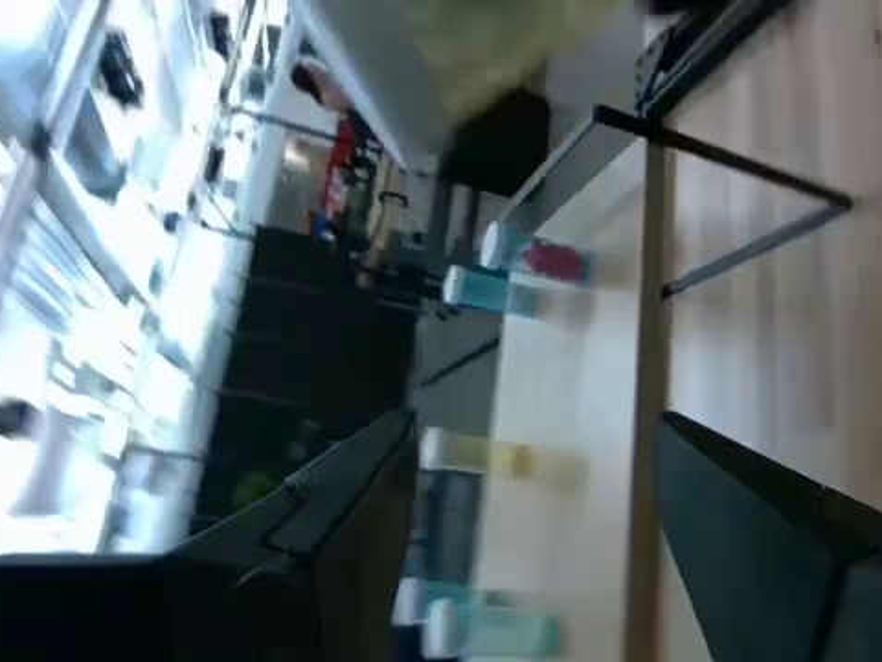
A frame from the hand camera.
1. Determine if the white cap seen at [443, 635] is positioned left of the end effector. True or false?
true
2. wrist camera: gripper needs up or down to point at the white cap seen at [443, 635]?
Go down.
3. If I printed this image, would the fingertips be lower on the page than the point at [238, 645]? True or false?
False.
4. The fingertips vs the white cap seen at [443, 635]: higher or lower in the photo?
The fingertips are higher in the photo.
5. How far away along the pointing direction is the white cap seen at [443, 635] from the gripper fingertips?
12.1 cm or so.
